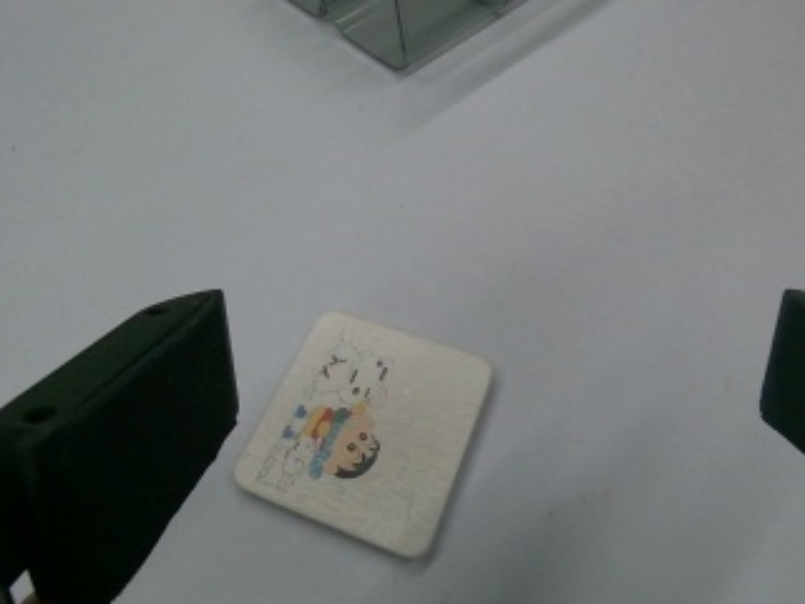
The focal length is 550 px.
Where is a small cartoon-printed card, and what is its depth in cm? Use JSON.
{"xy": [355, 446], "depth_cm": 14.9}
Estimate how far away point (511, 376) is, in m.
0.162
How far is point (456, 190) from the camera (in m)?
0.200
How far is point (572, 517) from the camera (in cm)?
14.1
